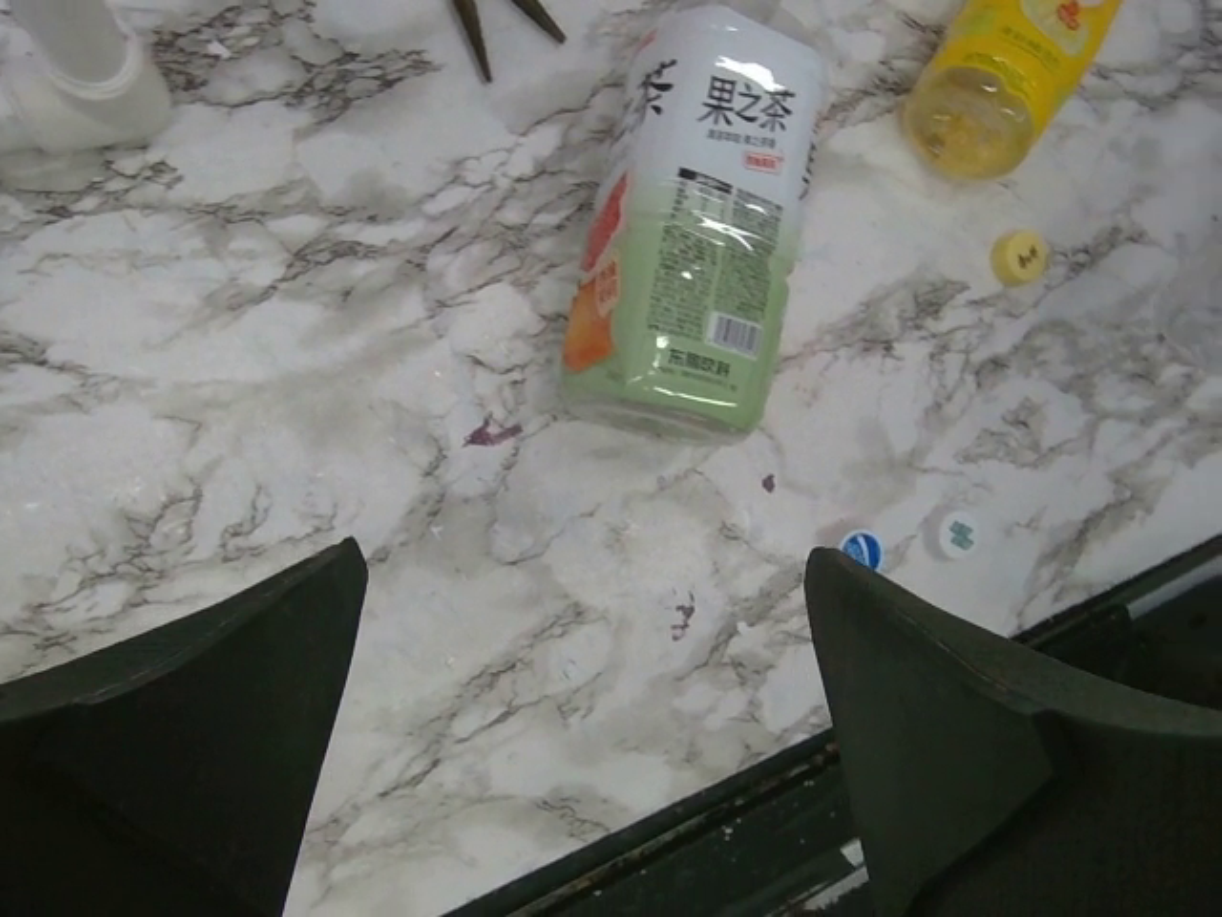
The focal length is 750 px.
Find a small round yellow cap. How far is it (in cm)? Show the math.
Location: (1020, 253)
Edges: (1014, 232), (1027, 282)
Apparent size = √((1027 − 1014)² + (282 − 232)²) = 52 px
Physical size ≈ 3.0 cm
Distance from the camera = focal length × physical size / apparent size = 750 × 3.0 / 52 = 43.3 cm
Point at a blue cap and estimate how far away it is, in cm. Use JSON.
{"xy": [863, 543], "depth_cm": 40.0}
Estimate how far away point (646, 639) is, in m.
0.38
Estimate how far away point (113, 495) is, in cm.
30.8
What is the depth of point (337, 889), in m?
0.34
